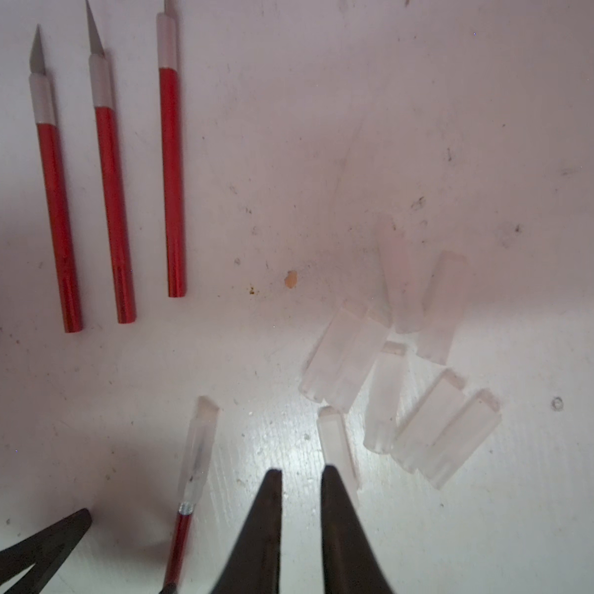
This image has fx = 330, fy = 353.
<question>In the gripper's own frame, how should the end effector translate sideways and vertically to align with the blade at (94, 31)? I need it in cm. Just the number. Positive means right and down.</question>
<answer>(-10.0, -12.2)</answer>
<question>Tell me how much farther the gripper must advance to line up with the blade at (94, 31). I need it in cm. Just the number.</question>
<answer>12.8</answer>
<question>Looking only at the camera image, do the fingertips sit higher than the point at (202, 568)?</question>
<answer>yes</answer>
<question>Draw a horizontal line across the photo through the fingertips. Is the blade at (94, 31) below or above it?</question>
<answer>above</answer>
